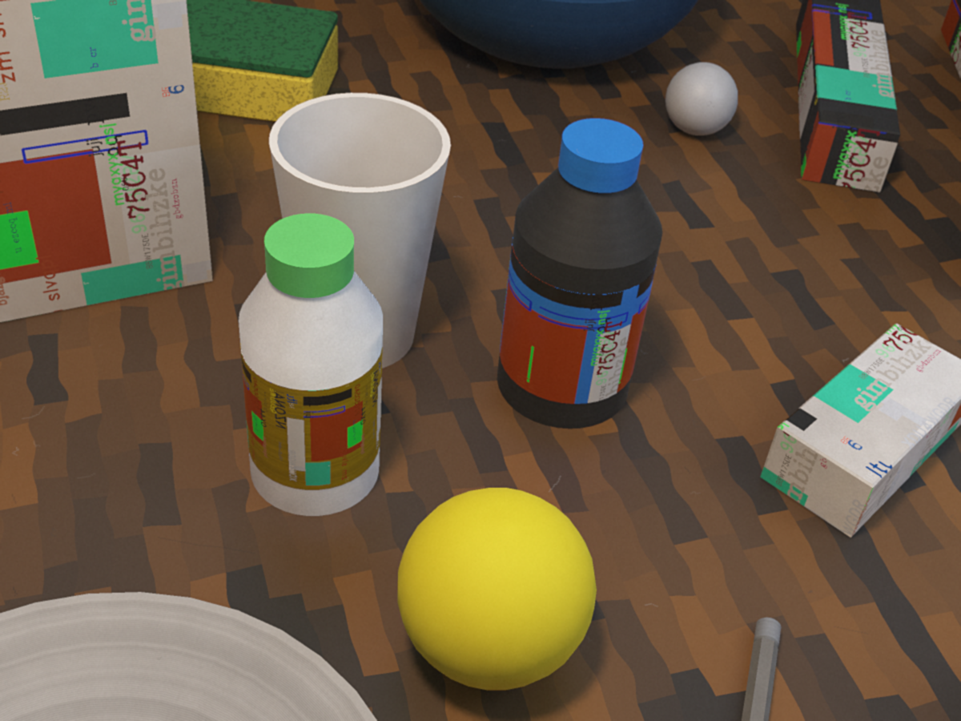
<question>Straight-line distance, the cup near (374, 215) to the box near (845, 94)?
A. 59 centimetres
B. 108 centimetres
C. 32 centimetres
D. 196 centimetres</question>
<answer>C.</answer>
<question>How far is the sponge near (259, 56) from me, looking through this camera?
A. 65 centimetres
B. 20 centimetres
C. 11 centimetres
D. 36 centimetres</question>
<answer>A.</answer>
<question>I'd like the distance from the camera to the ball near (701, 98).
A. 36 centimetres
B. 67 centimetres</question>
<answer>B.</answer>
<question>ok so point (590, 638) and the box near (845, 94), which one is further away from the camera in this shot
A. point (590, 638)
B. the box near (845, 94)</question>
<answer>B.</answer>
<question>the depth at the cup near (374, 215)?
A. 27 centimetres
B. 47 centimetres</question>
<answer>B.</answer>
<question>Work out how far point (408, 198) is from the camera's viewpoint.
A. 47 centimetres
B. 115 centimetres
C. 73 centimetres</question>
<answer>A.</answer>
